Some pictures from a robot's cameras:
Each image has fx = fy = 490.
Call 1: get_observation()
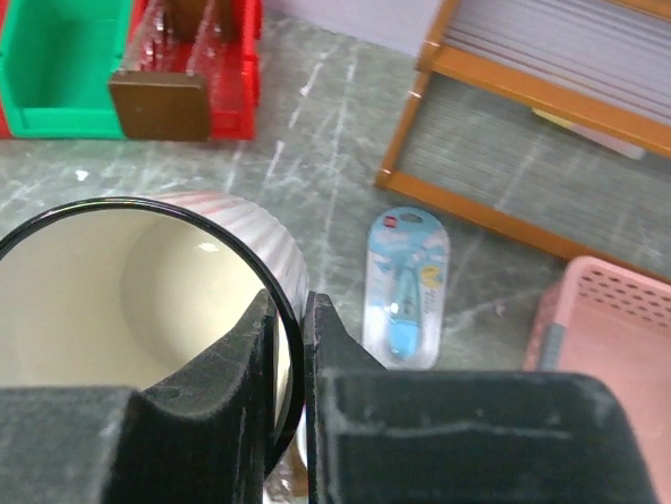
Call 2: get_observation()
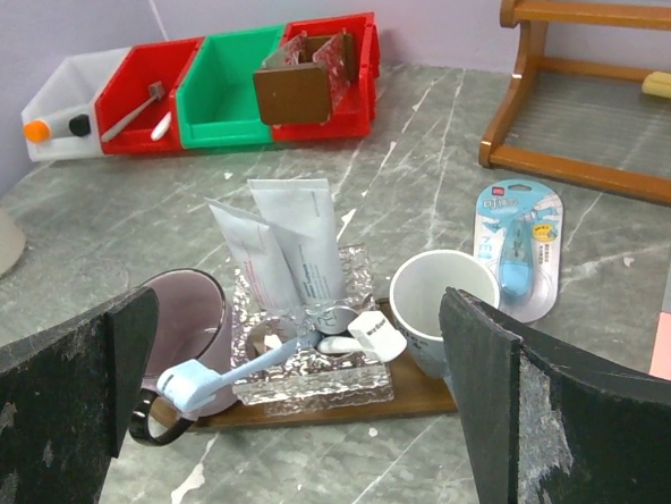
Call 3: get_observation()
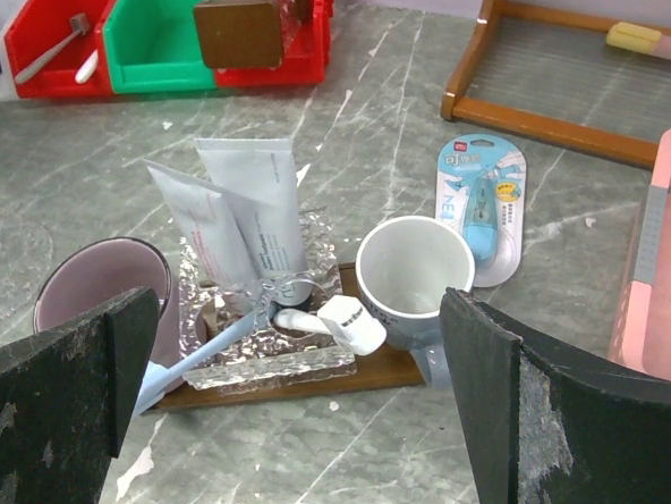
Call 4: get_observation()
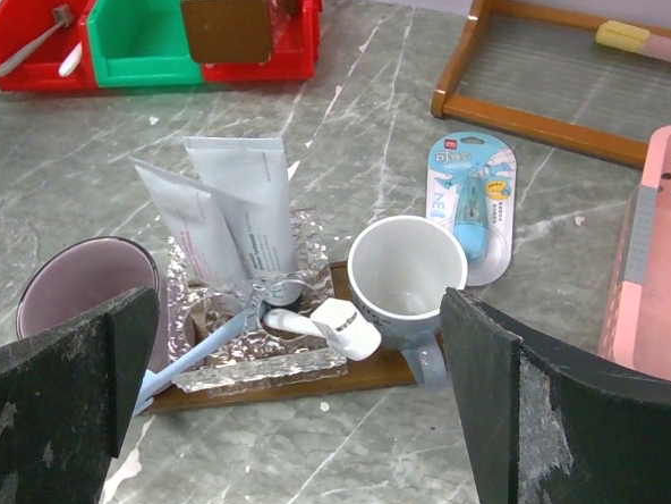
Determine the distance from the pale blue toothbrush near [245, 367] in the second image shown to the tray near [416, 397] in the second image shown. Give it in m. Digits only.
0.145

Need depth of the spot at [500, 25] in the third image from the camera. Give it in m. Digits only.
0.555

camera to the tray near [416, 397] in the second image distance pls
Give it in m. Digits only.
0.372

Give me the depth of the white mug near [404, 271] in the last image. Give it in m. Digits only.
0.333

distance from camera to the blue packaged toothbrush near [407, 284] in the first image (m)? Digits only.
0.464

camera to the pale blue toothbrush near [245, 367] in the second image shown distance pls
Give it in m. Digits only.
0.293

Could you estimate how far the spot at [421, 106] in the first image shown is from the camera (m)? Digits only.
0.539

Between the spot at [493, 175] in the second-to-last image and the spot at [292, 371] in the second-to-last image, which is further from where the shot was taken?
spot at [493, 175] in the second-to-last image

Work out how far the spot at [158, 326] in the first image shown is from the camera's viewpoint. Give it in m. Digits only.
0.173

